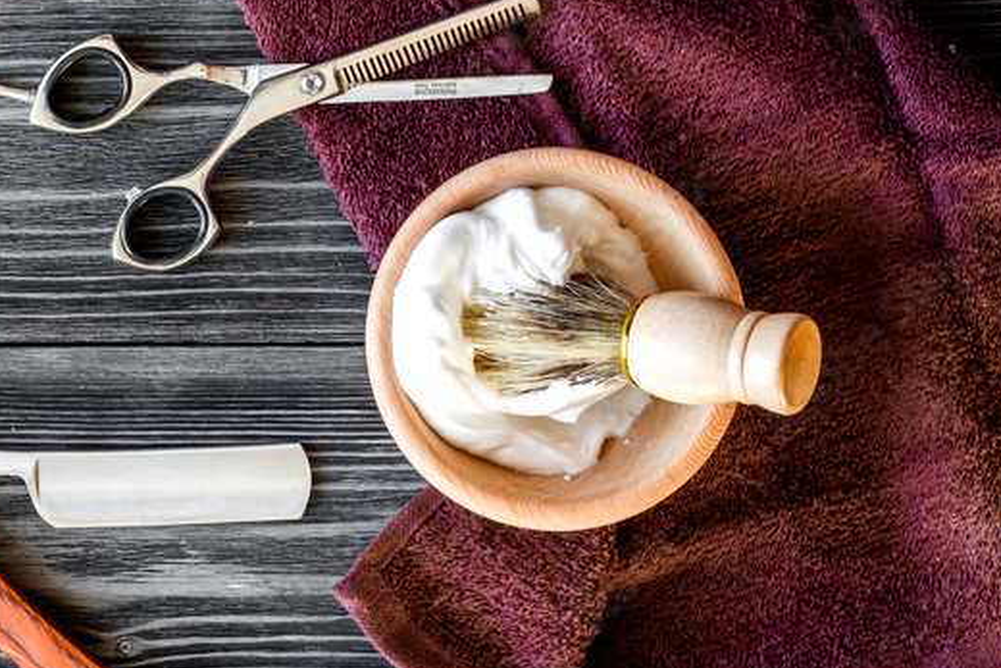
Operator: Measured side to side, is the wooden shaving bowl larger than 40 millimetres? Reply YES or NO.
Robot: YES.
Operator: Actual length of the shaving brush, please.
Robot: 95 millimetres.
